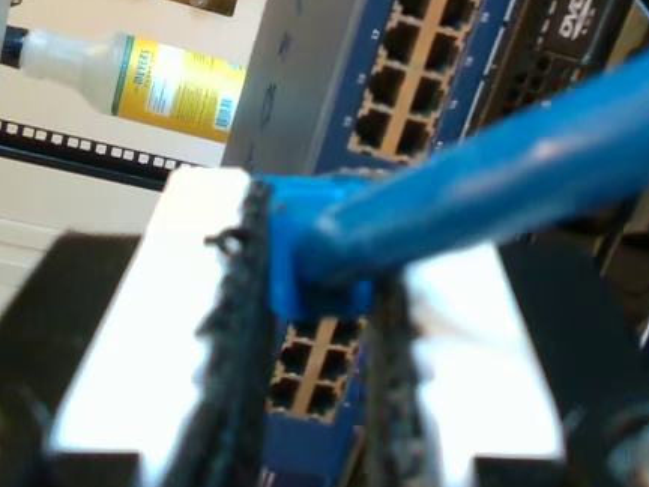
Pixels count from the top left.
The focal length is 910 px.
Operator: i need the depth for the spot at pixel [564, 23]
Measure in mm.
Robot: 287 mm
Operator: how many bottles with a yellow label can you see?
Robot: There is one.
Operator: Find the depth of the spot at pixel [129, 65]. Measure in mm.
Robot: 917 mm
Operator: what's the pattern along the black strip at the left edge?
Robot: A row of small white squares
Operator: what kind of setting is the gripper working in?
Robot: Around networking and computer gear
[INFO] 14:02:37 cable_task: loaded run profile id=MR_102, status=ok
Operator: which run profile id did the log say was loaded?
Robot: MR_102
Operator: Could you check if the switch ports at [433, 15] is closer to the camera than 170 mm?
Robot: no
